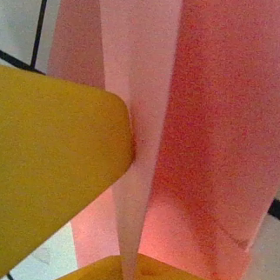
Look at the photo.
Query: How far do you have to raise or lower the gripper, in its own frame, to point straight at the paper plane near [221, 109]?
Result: 1.7 in up
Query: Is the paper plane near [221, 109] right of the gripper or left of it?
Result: right
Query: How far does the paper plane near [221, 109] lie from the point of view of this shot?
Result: approximately 3.3 in
